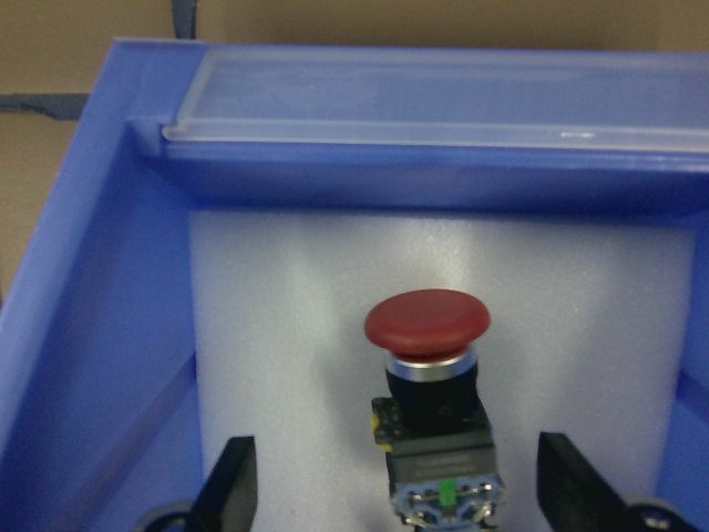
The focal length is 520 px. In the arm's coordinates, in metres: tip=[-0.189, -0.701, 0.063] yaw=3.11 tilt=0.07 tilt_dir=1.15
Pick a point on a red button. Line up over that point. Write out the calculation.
Red button: pixel (424, 326)
Where the gripper would land: (394, 447)
Offset right in the image ≈ 0.010 m
Offset up in the image ≈ 0.038 m
Image right, in the arm's axes = (cos(yaw), sin(yaw)) = (cos(3.11), sin(3.11)) = (-1.000, 0.032)
Image up, in the arm's axes = (-sin(yaw), cos(yaw)) = (-0.032, -1.000)
Move = offset right × image right + offset up × image up = 0.010 × (-1.000, 0.032) + 0.038 × (-0.032, -1.000) = (-0.011, -0.038) m
New position = tip + move = (-0.189, -0.701) + (-0.011, -0.038) = (-0.200, -0.739) m
Length of the move = √((-0.011)² + (-0.038)²) = 0.040 m
Lined up before the move (within 0.02 m)? 0.040 ≥ 0.02, so no
